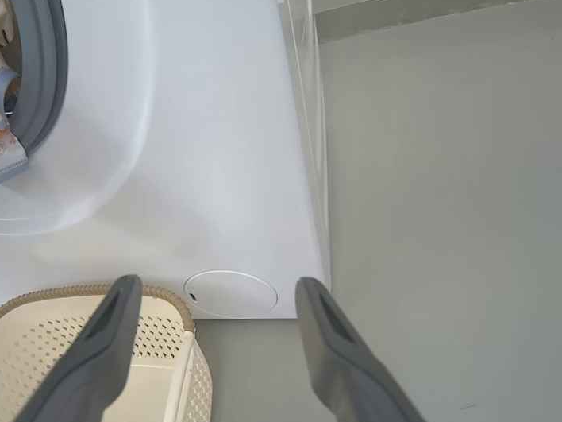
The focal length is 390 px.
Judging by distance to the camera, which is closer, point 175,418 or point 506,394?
point 175,418

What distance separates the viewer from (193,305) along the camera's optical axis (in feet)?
1.459

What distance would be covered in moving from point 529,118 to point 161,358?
61.7cm

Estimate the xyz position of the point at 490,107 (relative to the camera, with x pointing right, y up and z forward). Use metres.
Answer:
(0.317, 0.159, 0.674)

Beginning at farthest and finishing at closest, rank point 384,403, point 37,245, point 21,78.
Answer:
1. point 37,245
2. point 21,78
3. point 384,403

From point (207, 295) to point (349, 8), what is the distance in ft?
2.370

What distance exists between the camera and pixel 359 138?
68.2cm

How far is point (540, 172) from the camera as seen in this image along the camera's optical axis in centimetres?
56.0

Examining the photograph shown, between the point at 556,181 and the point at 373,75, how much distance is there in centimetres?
37.9

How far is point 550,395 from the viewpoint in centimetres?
37.8

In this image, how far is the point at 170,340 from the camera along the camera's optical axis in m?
0.431

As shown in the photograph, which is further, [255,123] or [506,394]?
[506,394]

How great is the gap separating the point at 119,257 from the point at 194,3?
10.45 inches

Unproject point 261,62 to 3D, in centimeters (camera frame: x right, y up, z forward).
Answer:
(-1.2, 8.7, 23.3)

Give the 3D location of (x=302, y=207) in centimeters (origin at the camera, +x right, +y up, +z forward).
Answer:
(1.6, 0.2, 32.1)

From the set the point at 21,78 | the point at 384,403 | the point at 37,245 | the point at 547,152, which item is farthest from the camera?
the point at 547,152

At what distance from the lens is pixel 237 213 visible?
0.328 m

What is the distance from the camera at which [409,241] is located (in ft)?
1.707

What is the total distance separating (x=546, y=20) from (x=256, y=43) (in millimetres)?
820

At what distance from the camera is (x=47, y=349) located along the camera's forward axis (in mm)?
450

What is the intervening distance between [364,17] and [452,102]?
31.8cm

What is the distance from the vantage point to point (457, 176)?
22.97 inches
